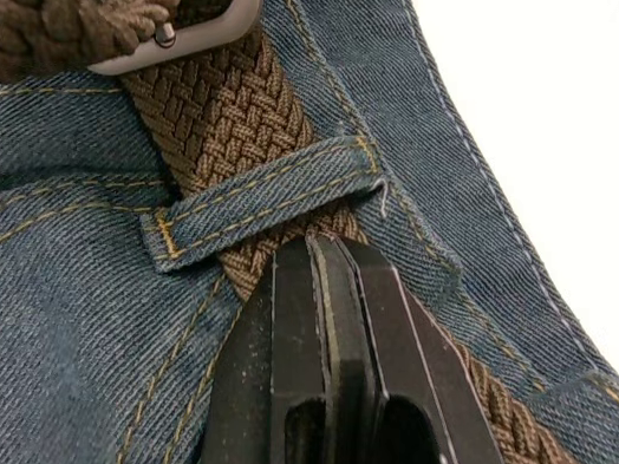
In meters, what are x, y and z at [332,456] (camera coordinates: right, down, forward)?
(0.003, 0.031, 0.063)

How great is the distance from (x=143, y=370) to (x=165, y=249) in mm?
22

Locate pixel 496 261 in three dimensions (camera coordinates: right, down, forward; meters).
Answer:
(0.042, 0.007, 0.106)

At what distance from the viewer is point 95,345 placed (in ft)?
0.271

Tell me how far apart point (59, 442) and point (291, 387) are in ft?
0.159

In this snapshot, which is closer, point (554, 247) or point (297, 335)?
point (297, 335)

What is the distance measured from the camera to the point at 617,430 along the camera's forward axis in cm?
8.6

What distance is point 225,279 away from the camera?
0.305ft

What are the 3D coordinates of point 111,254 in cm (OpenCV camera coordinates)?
(-3.9, 0.4, 9.0)

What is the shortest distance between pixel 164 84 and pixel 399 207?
5.5 cm

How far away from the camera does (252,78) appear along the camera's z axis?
3.81 inches

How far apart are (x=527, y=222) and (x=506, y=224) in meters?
0.015

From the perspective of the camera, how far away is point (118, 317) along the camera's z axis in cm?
8.6

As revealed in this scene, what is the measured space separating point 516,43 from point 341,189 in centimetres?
9.0

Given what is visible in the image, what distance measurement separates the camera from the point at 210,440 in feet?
0.178

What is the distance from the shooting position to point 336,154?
0.095 meters

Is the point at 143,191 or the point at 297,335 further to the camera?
the point at 143,191

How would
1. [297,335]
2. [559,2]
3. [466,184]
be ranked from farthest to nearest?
[559,2]
[466,184]
[297,335]

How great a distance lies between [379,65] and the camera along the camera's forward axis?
0.116 m

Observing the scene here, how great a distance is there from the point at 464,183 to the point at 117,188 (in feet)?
0.258

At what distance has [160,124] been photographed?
0.306ft

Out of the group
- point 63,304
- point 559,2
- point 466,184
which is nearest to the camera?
point 63,304

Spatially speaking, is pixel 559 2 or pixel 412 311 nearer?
pixel 412 311
